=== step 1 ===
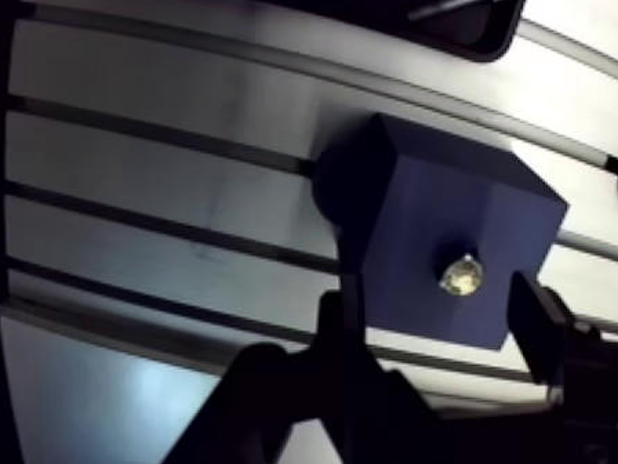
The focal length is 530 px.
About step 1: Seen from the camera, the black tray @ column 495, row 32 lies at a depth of 8.5 inches.
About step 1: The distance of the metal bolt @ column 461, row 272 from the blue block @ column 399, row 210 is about 1.3 inches.
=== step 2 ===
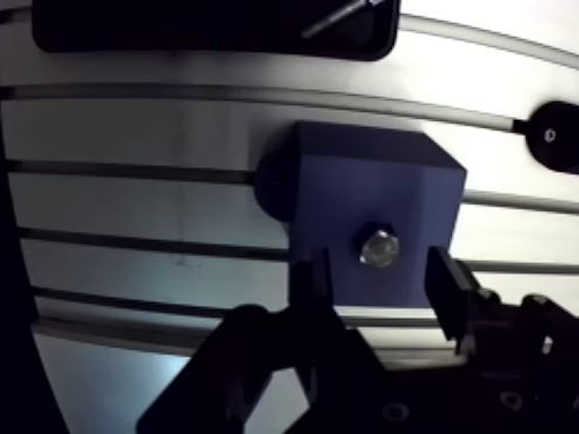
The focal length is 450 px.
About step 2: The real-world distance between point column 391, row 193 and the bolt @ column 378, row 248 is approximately 1.0 inches.
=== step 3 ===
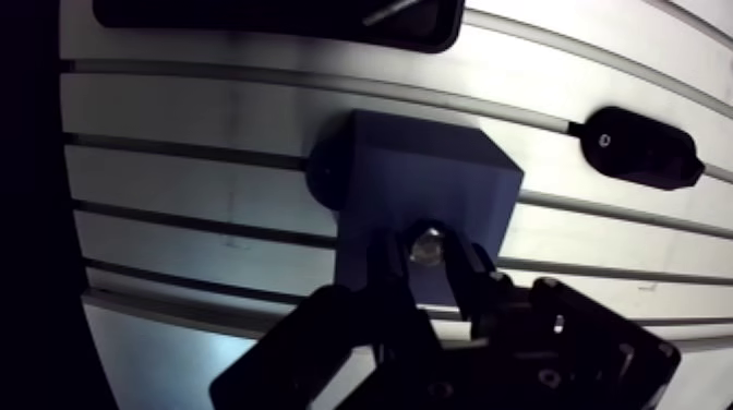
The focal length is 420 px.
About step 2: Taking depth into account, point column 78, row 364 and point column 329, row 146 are 10.4 inches apart.
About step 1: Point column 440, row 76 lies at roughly 9.5 inches from the camera.
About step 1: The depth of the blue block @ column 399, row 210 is 7.7 inches.
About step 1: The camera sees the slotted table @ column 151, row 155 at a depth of 10.3 inches.
